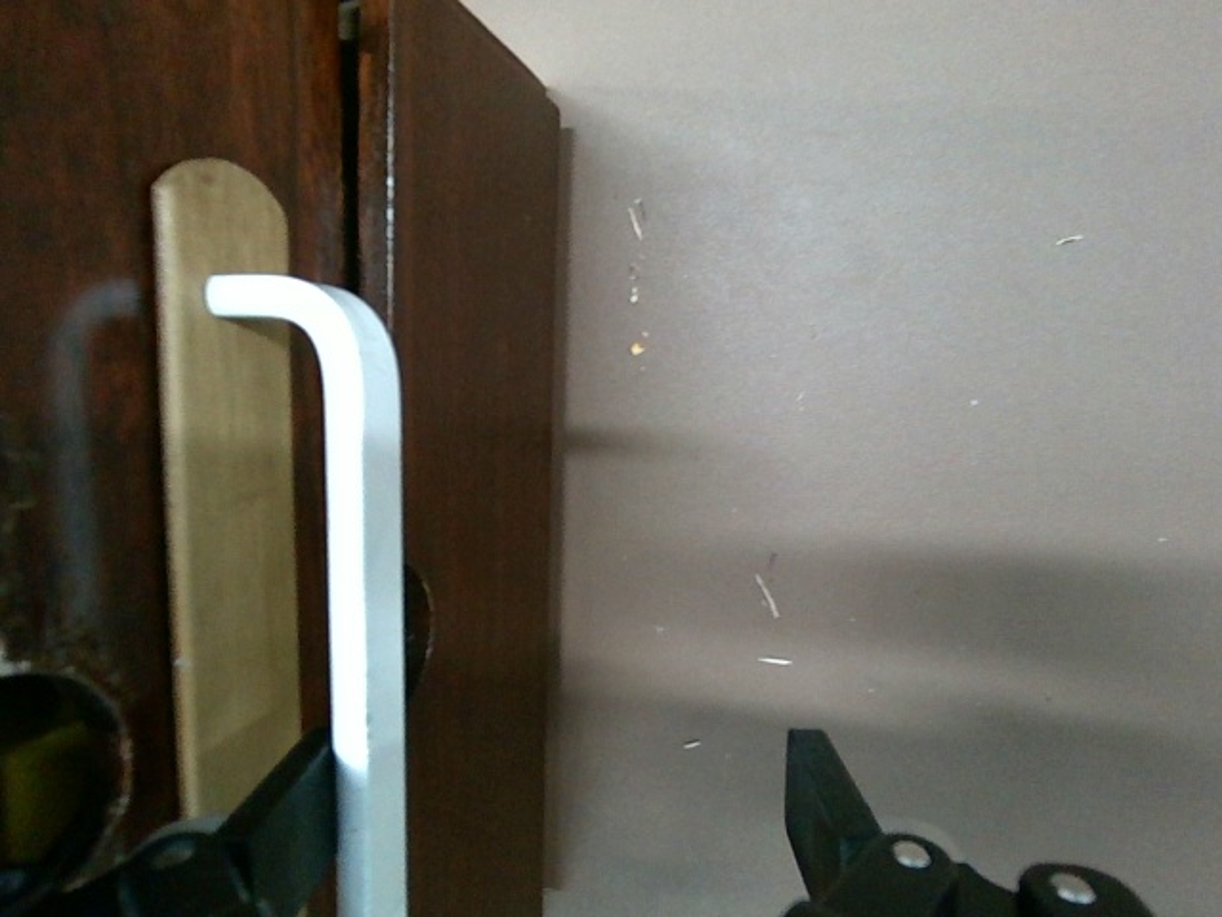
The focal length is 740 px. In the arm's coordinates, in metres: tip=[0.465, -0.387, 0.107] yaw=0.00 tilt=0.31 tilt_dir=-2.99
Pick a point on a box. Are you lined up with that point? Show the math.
Box: at (75, 287)
Where the gripper would land: (683, 595)
Gap right in the image ≈ -0.052 m
Gap up in the image ≈ 0.097 m
Image right, in the arm's axes = (cos(yaw), sin(yaw)) = (cos(0.00), sin(0.00)) = (1.000, 0.000)
Image up, in the arm's axes = (-sin(yaw), cos(yaw)) = (0.000, 1.000)
Move = gap right * image right + gap up * image up = -0.052 * (1.000, 0.000) + 0.097 * (0.000, 1.000) = (-0.052, 0.097) m
Target = tip + move = (0.465, -0.387) + (-0.052, 0.097) = (0.413, -0.290) m
Distance to move = sqrt((-0.052)^2 + 0.097^2) = 0.110 m
Lined up (within 0.02 m)? 0.110 >= 0.02, so no
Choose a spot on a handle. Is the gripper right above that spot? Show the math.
Handle: at (365, 574)
Where the gripper would land: (683, 595)
Gap right in the image ≈ -0.021 m
Gap up in the image ≈ 0.049 m
Image right, in the arm's axes = (cos(yaw), sin(yaw)) = (cos(0.00), sin(0.00)) = (1.000, 0.000)
Image up, in the arm's axes = (-sin(yaw), cos(yaw)) = (0.000, 1.000)
Move = gap right * image right + gap up * image up = -0.021 * (1.000, 0.000) + 0.049 * (0.000, 1.000) = (-0.021, 0.049) m
Target = tip + move = (0.465, -0.387) + (-0.021, 0.049) = (0.444, -0.338) m
Distance to move = sqrt((-0.021)^2 + 0.049^2) = 0.053 m
Lined up (within 0.02 m)? 0.053 >= 0.02, so no
